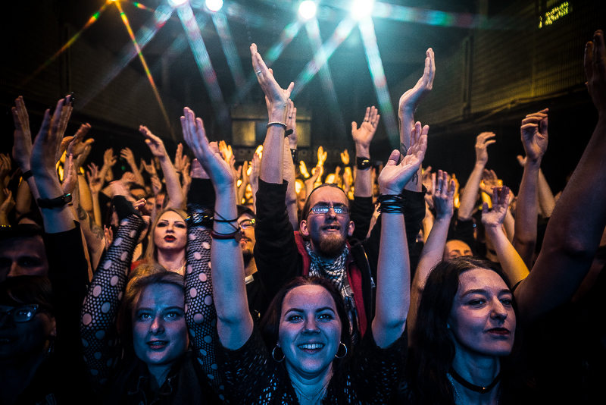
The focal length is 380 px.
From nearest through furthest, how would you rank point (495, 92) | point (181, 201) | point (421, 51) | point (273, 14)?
1. point (181, 201)
2. point (495, 92)
3. point (273, 14)
4. point (421, 51)

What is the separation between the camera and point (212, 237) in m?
1.19

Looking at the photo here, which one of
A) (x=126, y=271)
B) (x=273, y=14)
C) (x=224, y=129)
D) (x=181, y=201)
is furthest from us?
(x=224, y=129)

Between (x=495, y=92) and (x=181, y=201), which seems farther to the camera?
(x=495, y=92)

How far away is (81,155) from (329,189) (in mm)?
1973

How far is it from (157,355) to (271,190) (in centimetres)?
78

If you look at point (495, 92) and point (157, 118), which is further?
point (157, 118)

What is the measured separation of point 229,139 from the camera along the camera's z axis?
11.5 meters

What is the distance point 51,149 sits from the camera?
4.85 feet

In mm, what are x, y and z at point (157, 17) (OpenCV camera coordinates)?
(-2716, -3453, 7129)

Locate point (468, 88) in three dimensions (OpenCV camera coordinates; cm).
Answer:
(269, -185, 618)

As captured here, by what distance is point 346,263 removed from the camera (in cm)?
201

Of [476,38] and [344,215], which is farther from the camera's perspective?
[476,38]

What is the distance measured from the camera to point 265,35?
800 centimetres

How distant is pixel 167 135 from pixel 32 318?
926 centimetres

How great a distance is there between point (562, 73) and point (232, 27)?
19.5 feet

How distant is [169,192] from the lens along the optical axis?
2.81 meters

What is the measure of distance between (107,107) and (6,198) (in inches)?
181

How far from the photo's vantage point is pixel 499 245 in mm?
1870

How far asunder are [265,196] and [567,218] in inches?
43.4

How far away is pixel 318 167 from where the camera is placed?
4938 millimetres

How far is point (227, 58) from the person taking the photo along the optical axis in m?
9.04

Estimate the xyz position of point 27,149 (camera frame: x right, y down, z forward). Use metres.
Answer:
(-1.19, -0.23, 1.65)
